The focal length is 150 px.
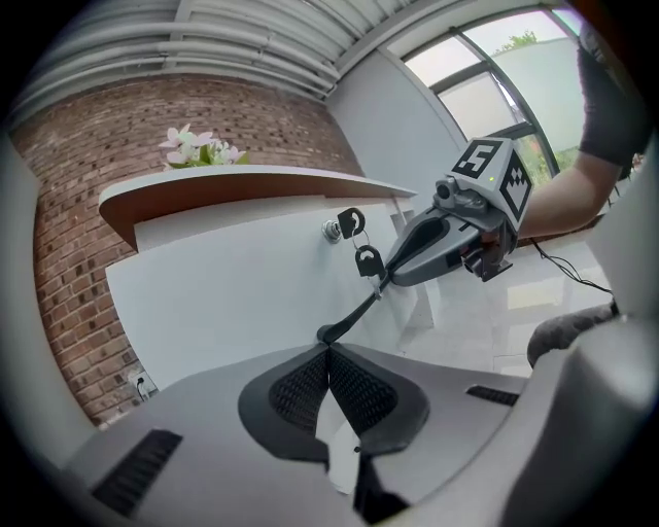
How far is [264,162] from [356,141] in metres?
1.40

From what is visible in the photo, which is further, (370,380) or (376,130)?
(376,130)

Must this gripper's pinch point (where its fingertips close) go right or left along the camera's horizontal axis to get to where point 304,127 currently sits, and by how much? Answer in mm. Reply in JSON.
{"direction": "left", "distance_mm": 257}

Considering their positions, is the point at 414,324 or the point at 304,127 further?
the point at 304,127

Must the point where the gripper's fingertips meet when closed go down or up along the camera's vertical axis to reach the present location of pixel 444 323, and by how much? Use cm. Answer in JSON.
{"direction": "down", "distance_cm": 27.9}

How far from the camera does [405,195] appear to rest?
0.73 meters

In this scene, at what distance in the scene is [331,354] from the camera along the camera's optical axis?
96 mm

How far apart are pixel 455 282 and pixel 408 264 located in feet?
4.37

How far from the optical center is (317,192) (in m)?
0.31

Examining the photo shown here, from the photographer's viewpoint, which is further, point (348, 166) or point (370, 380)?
point (348, 166)

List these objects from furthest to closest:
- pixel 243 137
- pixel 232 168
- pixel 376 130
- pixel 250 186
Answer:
pixel 376 130 → pixel 243 137 → pixel 250 186 → pixel 232 168

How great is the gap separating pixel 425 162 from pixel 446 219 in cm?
178.4

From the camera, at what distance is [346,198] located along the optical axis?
424mm

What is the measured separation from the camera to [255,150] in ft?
2.87

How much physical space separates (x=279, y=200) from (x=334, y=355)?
0.816ft

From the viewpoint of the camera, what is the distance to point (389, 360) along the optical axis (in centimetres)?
7.6

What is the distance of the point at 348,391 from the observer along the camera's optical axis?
0.260 feet

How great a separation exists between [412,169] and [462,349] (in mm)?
1715

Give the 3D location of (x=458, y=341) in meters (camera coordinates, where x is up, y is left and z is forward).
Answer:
(-0.361, -0.604, 0.563)

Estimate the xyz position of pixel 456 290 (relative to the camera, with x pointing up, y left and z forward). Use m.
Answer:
(-0.196, -0.935, 0.955)

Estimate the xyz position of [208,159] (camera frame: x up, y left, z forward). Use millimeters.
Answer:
(193, 221, 211)

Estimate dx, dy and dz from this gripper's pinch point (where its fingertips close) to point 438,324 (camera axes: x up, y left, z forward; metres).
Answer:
(-0.288, -0.604, 0.634)

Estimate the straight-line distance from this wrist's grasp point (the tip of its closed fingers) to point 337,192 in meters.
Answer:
0.34

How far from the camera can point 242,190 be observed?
0.18 meters

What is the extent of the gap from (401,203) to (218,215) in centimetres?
79.7

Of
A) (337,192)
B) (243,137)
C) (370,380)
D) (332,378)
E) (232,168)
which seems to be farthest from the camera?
(243,137)

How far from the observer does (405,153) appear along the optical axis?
1.41 metres
